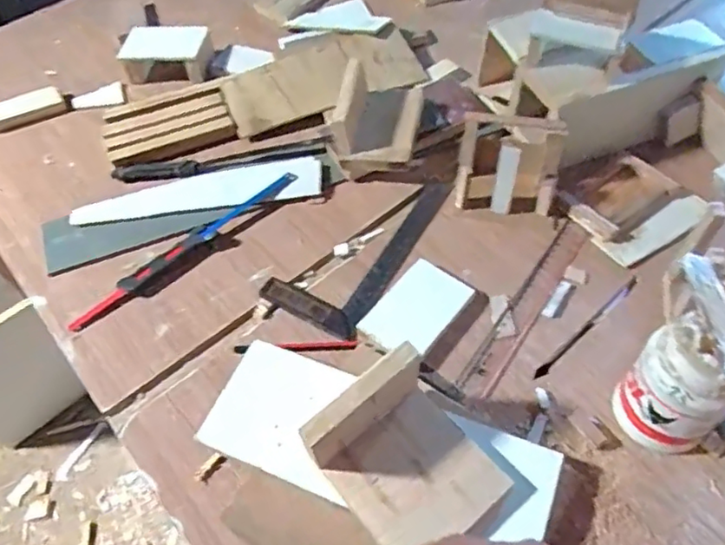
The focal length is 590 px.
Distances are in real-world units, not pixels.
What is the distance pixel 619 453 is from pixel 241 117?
61.2 cm

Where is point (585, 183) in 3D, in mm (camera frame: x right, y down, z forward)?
(273, -109, 715)

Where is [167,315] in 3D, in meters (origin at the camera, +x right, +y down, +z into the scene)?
(-0.213, 0.047, 0.642)

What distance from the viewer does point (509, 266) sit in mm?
655

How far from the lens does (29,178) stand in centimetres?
79.1

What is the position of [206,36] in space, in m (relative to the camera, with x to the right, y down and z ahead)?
(-0.235, -0.355, 0.884)

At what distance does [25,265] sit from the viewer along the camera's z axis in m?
0.70

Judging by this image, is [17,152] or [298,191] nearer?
[298,191]

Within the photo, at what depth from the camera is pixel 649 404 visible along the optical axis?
48.8 cm

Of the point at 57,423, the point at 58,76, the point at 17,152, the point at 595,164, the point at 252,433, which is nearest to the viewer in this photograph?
the point at 252,433

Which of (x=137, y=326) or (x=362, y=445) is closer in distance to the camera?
(x=362, y=445)

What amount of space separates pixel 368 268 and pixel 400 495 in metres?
0.27

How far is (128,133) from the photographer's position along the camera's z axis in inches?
31.51

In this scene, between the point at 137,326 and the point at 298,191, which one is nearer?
the point at 137,326

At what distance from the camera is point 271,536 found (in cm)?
48.1

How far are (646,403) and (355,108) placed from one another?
1.469ft

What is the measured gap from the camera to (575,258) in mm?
655

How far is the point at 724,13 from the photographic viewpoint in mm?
906

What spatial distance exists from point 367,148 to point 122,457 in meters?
1.01

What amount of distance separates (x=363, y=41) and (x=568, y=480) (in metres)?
0.64

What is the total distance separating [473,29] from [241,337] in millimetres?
610

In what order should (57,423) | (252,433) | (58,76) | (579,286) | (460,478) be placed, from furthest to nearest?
(57,423) > (58,76) > (579,286) > (252,433) > (460,478)

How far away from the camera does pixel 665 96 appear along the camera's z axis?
72.0cm
